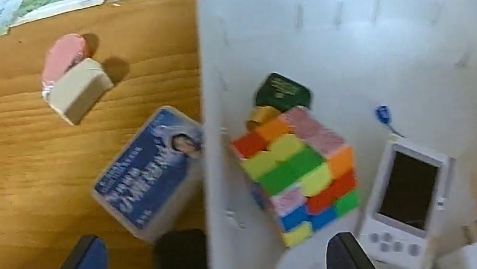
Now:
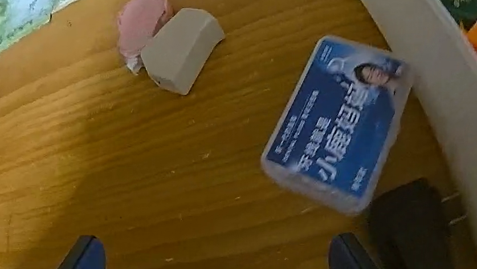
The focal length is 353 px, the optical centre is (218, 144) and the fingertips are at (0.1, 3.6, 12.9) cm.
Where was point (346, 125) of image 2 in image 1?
[149, 177]
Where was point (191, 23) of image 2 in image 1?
[86, 72]
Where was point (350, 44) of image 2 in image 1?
[179, 115]
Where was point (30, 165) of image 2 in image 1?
out of view
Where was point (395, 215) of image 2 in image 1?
[170, 250]
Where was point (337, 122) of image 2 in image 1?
[143, 174]
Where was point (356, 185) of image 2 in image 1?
[140, 220]
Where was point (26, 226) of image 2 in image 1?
out of view
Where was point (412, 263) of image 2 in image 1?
out of view
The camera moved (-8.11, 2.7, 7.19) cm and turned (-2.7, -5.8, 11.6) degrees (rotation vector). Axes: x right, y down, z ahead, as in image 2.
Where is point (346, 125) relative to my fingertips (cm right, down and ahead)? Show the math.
Same point in image 1: (149, 177)
Lens distortion: small
Without the rotation = (149, 177) rotated by (2.7, 5.8, -11.6) degrees = (192, 169)
Shift in x = 192 - 346 = -154 px
Pixels from centre = 192 - 218 = -26 px
Depth = (focal length * move right - pixels from centre * move ahead) / shift = (353 * (-8.11) - (-26) * 7.19) / (-154) = (-2862.83 - (-186.94)) / (-154) = -2675.89 / (-154) = 17.4 cm
Right of the camera: about 6.6 cm
Down from the camera: about -1.0 cm
From the fingertips = (right, down, depth) - fingertips = (6.6, -1.0, 17.4) - (0.1, 3.6, 12.9) = (6.5, -4.6, 4.5) cm
Between the fingers? no
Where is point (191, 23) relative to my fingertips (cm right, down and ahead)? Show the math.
Same point in image 1: (86, 72)
Lens distortion: too large to triangulate
Depth by eye: about 23.5 cm
Right of the camera: about -1.9 cm
Down from the camera: about -8.5 cm
From the fingertips = (right, down, depth) - fingertips = (-1.9, -8.5, 23.5) - (0.1, 3.6, 12.9) = (-2.0, -12.1, 10.6) cm
Between the fingers? no
